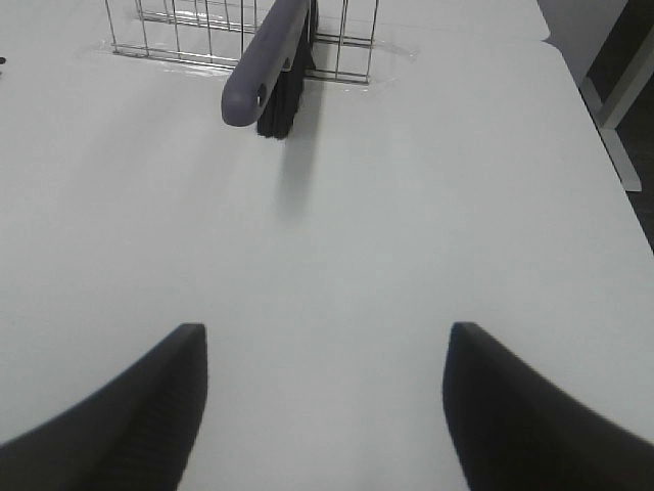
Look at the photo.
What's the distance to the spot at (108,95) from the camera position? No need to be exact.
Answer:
548 mm
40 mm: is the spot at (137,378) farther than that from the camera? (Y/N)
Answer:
Y
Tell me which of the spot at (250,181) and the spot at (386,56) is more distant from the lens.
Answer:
the spot at (386,56)
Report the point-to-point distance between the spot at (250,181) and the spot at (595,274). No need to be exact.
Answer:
319 mm
